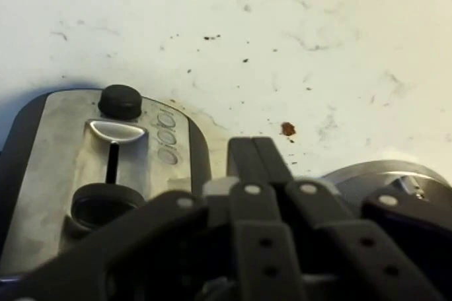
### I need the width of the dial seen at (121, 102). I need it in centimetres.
Approximately 2.7 cm

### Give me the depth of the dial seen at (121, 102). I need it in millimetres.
Approximately 315 mm

